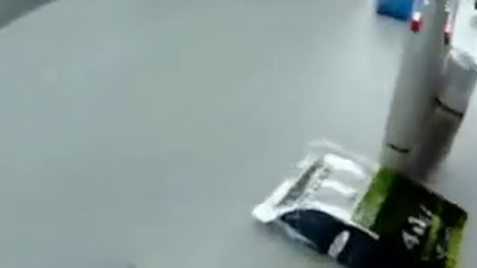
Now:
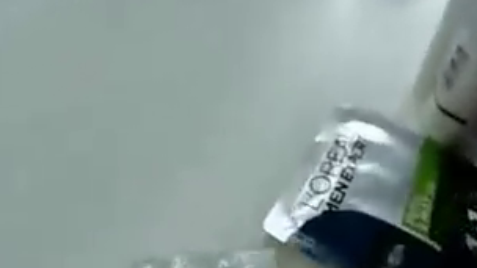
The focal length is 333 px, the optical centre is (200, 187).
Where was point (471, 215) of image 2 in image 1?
[410, 219]
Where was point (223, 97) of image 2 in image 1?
[237, 137]
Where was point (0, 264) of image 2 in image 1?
[79, 231]
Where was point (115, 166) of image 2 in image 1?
[162, 176]
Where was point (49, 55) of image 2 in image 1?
[114, 98]
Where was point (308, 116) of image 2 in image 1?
[296, 148]
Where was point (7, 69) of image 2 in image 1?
[80, 105]
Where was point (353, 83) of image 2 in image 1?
[332, 128]
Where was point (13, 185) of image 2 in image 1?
[90, 184]
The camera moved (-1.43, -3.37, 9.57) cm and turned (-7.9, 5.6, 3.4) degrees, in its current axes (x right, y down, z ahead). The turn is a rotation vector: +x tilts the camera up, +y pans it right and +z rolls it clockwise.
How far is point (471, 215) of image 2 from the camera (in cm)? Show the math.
In image 1: (410, 219)
Lens distortion: too large to triangulate
Depth by eye ≈ 14.9 cm
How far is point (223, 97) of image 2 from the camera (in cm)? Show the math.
In image 1: (237, 137)
Lens distortion: small
Corrected for the turn = (237, 137) rotated by (7.9, -5.6, -3.4) degrees = (200, 88)
Disparity in x = 200 − 223 = -23 px
Pixels from centre = 200 − 200 = 0 px
Depth = (focal length × move right − pixels from centre × move ahead) / disparity = (333 × (-1.43) − 0 × 9.57) / (-23) = (-476.19 − 0) / (-23) = -476.19 / (-23) = 20.7 cm
